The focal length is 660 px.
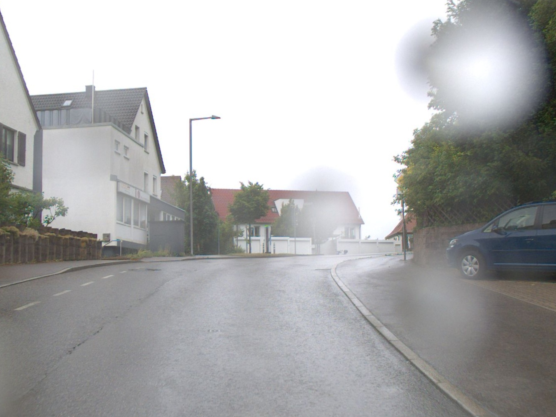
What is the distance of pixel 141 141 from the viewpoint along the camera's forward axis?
149 ft

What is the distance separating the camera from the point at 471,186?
17.5m

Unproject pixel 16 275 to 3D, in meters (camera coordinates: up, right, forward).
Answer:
(-1.55, -6.39, 15.88)

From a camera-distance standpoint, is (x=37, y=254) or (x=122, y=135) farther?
(x=122, y=135)

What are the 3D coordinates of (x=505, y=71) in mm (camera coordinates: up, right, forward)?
(3005, 5218, 15669)

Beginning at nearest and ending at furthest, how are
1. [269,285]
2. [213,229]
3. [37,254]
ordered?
[269,285], [37,254], [213,229]

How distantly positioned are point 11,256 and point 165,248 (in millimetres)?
21285

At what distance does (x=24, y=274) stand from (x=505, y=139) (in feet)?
38.5

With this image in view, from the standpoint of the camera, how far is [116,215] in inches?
1389

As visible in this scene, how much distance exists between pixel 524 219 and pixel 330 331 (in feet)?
28.6

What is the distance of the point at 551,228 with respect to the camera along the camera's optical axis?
1401 centimetres

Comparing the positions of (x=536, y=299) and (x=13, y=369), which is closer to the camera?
(x=13, y=369)

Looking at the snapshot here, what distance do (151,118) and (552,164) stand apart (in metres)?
35.9

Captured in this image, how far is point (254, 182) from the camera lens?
44.2 m

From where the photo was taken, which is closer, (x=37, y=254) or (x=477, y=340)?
(x=477, y=340)

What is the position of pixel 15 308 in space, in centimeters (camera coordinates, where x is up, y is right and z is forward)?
(-151, -414, 1027)

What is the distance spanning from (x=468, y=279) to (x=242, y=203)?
29.3 m

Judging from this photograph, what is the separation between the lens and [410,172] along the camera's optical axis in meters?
22.7

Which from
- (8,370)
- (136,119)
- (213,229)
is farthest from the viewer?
(213,229)

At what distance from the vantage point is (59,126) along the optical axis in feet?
118

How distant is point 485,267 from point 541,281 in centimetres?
115

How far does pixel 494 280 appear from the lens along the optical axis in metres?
14.5

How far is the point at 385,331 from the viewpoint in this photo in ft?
29.2
